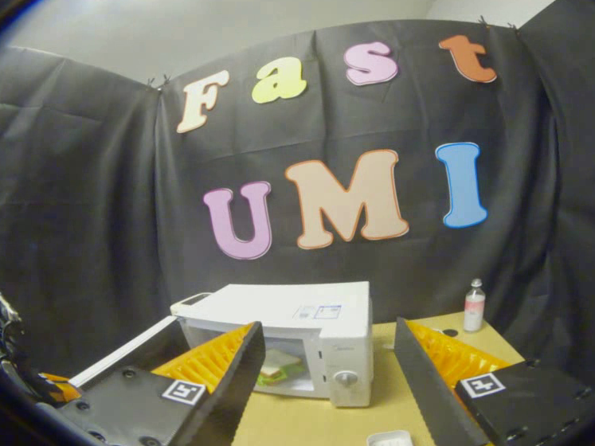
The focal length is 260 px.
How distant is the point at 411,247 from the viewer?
77.5 centimetres

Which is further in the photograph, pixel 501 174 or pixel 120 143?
pixel 120 143

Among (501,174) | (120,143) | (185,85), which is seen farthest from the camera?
(185,85)

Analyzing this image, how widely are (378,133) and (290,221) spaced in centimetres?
46.0

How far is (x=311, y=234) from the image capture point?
2.852ft

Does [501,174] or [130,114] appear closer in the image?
[501,174]

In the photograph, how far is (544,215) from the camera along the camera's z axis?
0.622 metres

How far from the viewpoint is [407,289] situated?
784mm

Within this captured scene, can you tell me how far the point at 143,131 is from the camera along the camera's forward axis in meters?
1.042

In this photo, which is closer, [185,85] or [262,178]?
[262,178]

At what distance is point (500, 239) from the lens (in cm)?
68.1

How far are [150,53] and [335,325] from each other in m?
1.919

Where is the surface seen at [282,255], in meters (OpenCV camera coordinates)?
(-0.055, 0.130, 0.905)

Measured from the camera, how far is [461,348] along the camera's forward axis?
3.49 inches

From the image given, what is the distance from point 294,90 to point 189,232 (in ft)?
2.532

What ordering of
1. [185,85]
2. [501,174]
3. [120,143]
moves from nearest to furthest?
[501,174] < [120,143] < [185,85]

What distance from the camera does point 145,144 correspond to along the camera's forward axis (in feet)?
3.448

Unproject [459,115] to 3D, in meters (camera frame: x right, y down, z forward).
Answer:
(0.558, -0.428, 0.694)

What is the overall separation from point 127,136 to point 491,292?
169.9cm

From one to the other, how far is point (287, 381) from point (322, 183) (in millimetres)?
679

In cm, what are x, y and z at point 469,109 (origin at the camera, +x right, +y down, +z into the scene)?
(60.0, -46.2, 67.9)

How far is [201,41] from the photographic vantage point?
1038 mm

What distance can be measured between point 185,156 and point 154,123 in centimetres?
35.9
